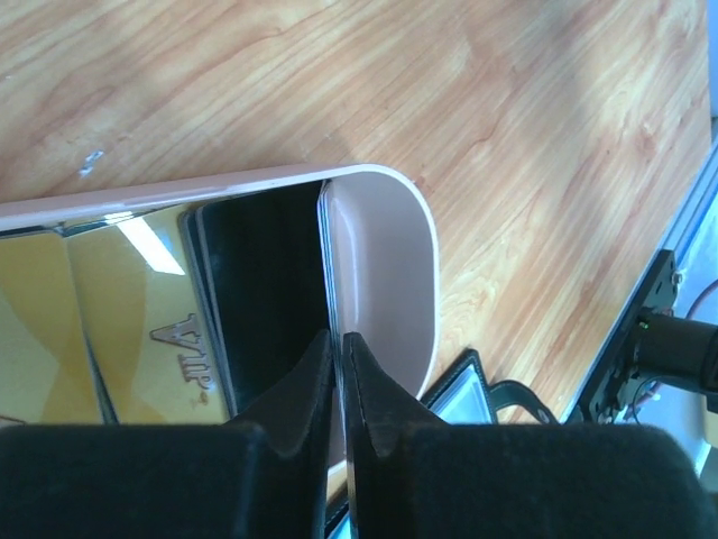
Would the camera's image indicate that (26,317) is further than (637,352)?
No

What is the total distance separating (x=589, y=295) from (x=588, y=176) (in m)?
0.10

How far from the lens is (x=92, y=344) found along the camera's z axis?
0.13m

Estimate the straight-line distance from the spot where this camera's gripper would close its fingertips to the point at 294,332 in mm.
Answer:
35

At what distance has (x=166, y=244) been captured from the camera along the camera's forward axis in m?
0.14

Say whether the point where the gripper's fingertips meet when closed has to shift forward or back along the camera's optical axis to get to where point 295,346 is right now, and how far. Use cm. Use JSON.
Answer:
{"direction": "forward", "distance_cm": 3.1}

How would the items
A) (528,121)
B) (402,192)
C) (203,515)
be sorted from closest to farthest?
(203,515) < (402,192) < (528,121)

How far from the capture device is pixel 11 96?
122mm

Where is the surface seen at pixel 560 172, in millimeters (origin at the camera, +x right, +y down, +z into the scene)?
(133, -64, 324)

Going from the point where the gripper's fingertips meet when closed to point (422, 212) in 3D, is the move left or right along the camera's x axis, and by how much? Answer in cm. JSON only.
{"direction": "right", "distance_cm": 2.8}

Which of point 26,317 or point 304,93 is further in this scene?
point 304,93

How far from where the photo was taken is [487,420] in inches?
11.46

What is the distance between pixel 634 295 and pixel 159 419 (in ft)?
1.48

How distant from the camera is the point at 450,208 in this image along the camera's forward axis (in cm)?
25.3

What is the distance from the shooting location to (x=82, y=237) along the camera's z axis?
0.417ft

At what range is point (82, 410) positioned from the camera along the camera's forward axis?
0.13 m

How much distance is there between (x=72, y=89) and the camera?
13.1 centimetres

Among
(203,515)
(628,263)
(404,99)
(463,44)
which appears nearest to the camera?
(203,515)

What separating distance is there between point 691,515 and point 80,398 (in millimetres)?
141

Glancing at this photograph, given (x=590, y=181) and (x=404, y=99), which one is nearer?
(x=404, y=99)

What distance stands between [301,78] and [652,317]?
1.347 feet

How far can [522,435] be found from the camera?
0.112ft

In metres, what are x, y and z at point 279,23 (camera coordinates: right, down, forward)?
(-0.028, -0.087, 0.170)

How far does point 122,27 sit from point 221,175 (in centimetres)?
5.0

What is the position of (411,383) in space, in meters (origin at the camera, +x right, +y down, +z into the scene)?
(0.020, 0.045, 0.191)

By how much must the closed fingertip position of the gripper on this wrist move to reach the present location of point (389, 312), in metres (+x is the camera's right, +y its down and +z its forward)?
(0.018, -0.002, 0.050)

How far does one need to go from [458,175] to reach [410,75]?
0.194 ft
